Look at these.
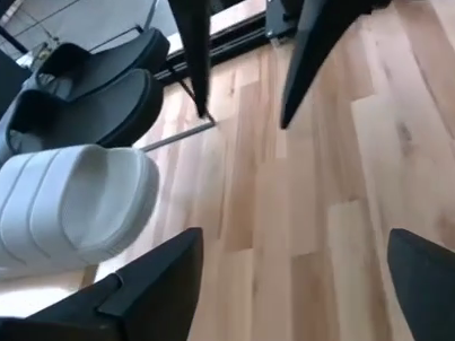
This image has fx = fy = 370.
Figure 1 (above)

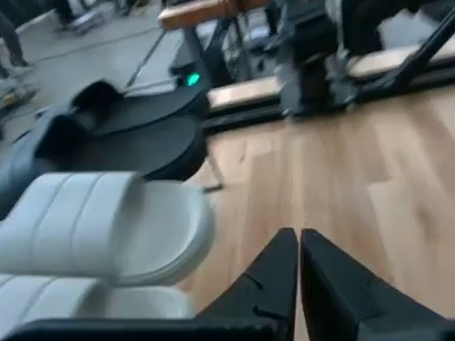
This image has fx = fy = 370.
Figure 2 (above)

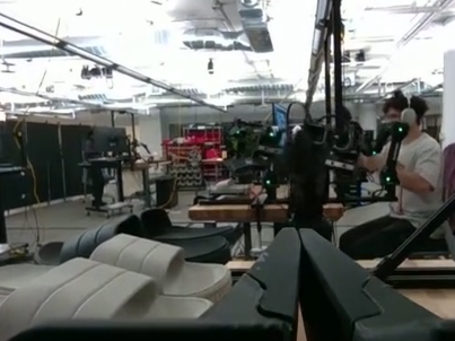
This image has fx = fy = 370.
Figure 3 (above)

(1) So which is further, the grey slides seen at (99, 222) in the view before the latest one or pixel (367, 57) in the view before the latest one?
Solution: Pixel (367, 57) in the view before the latest one
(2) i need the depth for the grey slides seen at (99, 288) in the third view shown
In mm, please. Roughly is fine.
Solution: Approximately 285 mm
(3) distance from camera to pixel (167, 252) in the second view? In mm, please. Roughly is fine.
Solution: Approximately 242 mm
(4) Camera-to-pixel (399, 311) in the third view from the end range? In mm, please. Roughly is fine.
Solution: Approximately 295 mm
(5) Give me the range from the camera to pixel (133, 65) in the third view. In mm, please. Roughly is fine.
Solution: Approximately 5180 mm
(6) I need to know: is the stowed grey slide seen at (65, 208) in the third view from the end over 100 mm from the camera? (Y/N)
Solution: Y
